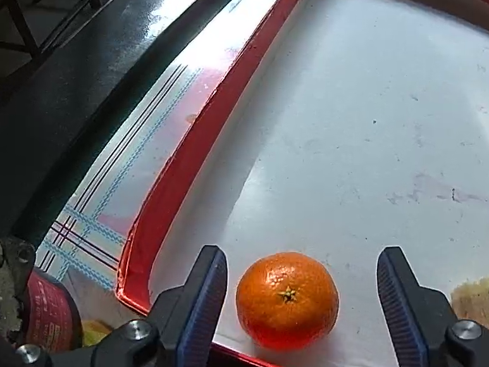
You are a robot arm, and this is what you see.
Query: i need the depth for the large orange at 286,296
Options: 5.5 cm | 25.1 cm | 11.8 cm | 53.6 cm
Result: 11.8 cm
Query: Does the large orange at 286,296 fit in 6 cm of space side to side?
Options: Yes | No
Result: Yes
